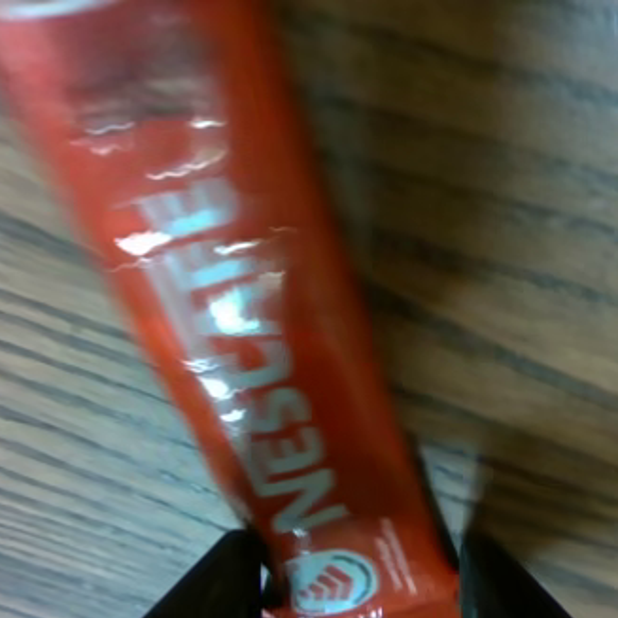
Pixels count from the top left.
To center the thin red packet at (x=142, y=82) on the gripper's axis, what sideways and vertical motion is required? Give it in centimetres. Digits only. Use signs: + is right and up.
-2.3, 6.9
